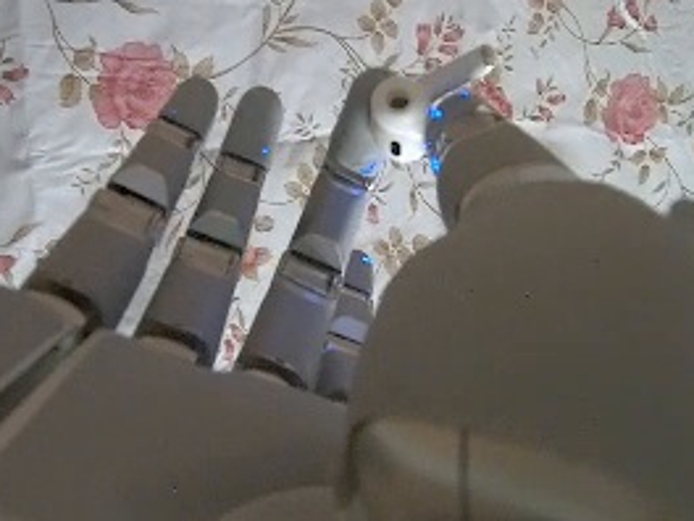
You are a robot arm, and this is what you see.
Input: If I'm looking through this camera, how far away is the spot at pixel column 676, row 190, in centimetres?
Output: Estimated at 77.4 centimetres.
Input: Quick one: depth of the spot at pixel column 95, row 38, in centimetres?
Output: I'd estimate 53.4 centimetres.
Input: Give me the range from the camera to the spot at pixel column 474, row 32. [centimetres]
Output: That's 65.3 centimetres.
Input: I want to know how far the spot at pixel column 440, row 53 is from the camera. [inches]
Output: 25.4 inches.
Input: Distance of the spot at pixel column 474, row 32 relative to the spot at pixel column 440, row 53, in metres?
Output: 0.046 metres or so.
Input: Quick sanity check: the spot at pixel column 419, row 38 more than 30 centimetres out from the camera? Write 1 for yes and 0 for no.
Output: 1
